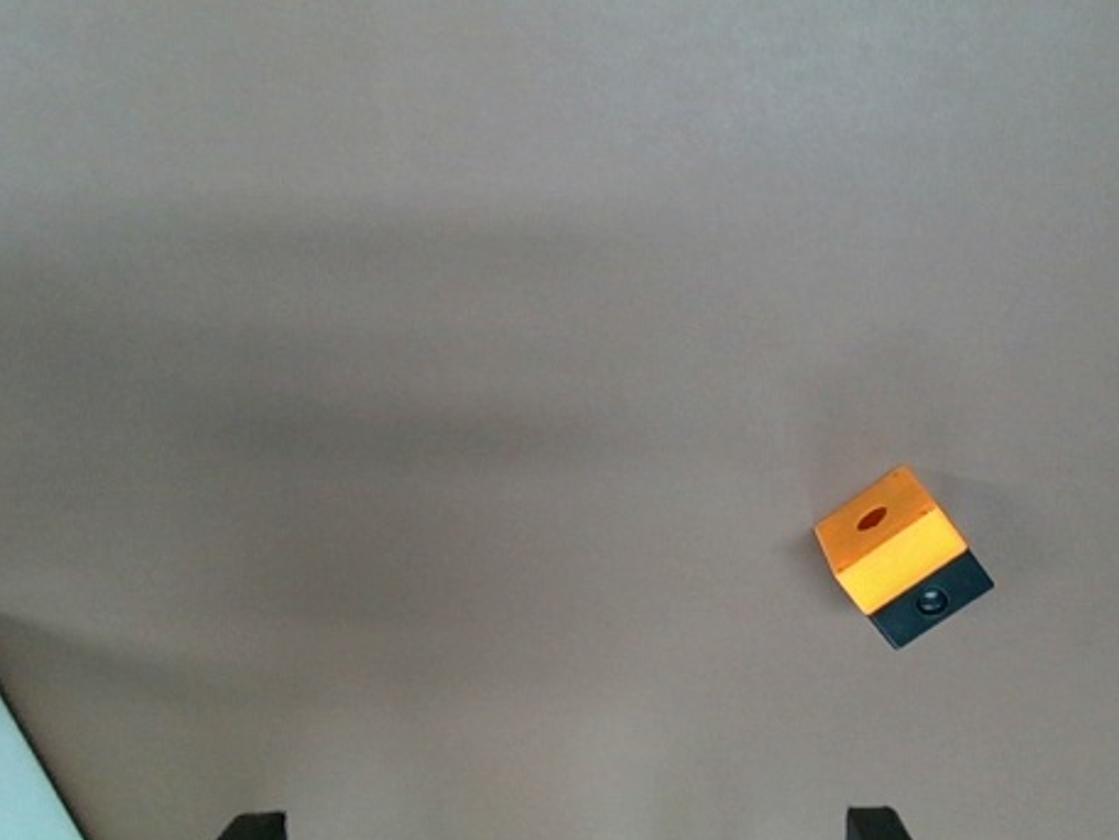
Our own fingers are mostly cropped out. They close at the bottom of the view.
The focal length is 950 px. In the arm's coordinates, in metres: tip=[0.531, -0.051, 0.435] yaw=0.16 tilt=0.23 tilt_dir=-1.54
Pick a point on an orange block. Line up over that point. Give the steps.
Orange block: pixel (902, 554)
Where the gripper would land: (625, 336)
Gap right in the image ≈ 0.160 m
Gap up in the image ≈ -0.113 m
Image right, in the arm's axes = (cos(yaw), sin(yaw)) = (cos(0.16), sin(0.16)) = (0.987, 0.159)
Image up, in the arm's axes = (-sin(yaw), cos(yaw)) = (-0.159, 0.987)
Move = gap right × image right + gap up × image up = 0.160 × (0.987, 0.159) + (-0.113) × (-0.159, 0.987) = (0.176, -0.086) m
Target = tip + move = (0.531, -0.051) + (0.176, -0.086) = (0.707, -0.137) m
Distance to move = √(0.176² + (-0.086)²) = 0.196 m
Lined up already (within 0.02 m)? 0.196 ≥ 0.02, so no
